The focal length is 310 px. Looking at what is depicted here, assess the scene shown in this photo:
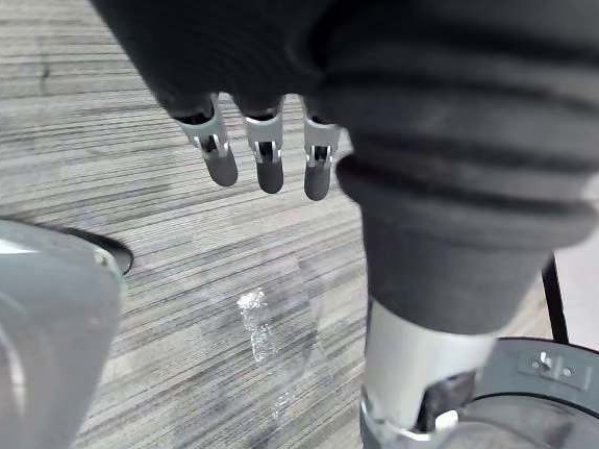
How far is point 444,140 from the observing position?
52 millimetres

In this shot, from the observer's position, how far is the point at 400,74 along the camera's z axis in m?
0.052

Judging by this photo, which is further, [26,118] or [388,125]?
[26,118]

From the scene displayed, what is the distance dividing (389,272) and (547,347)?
16.16 inches

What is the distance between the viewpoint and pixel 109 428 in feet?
1.502

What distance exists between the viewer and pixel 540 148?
0.050 meters

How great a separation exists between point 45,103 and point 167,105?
48.0 centimetres

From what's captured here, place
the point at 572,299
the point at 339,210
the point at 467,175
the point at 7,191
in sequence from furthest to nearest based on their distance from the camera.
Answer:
the point at 572,299 > the point at 339,210 > the point at 7,191 > the point at 467,175

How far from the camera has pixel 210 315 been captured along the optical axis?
539 millimetres

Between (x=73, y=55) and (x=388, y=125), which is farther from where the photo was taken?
(x=73, y=55)

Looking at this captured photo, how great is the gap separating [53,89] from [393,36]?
0.569 meters

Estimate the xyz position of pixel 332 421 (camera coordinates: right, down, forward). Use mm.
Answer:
(69, 412, 636)

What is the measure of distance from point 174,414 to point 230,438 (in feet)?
0.368

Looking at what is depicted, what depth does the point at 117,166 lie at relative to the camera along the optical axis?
491mm

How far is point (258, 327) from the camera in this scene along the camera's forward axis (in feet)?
1.895

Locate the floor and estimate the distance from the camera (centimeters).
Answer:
[125,192], 49.4 centimeters

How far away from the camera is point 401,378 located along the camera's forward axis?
0.086m

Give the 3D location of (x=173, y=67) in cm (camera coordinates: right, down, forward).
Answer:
(-3.0, -3.8, 7.9)
